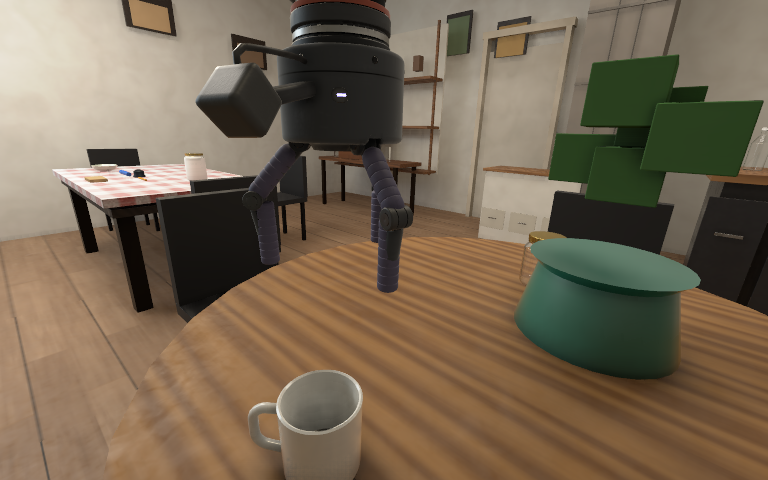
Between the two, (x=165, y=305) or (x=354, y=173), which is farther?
(x=354, y=173)

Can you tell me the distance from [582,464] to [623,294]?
26.3 cm

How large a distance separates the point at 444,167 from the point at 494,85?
130.3 centimetres

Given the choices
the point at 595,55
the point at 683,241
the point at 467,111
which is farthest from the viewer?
the point at 467,111

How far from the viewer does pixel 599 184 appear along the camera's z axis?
0.562m

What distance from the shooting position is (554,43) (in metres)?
3.838

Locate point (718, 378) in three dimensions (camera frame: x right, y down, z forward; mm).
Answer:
(538, 223, 530)

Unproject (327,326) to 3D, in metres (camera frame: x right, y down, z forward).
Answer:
(-0.110, 0.168, 0.642)

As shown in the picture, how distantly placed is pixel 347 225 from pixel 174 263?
3.056 meters

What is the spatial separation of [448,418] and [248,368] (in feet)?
1.030

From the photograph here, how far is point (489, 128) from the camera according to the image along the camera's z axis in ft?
14.702

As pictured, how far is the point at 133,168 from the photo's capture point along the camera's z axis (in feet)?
10.319

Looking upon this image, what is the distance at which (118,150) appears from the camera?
3661mm

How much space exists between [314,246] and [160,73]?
2.954 meters

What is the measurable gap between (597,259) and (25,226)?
16.430ft

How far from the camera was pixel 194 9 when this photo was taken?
4.140 m

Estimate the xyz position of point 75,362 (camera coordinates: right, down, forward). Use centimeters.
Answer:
(-155.6, 61.8, 166.3)

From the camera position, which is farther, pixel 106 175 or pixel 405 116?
pixel 405 116

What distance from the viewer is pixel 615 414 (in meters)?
0.455

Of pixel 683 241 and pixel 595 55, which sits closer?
pixel 595 55

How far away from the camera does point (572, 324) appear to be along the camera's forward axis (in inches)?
21.84

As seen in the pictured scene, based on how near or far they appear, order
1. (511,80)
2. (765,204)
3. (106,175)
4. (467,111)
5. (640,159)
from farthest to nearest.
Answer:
(467,111), (511,80), (106,175), (765,204), (640,159)

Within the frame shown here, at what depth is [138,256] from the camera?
205.5cm
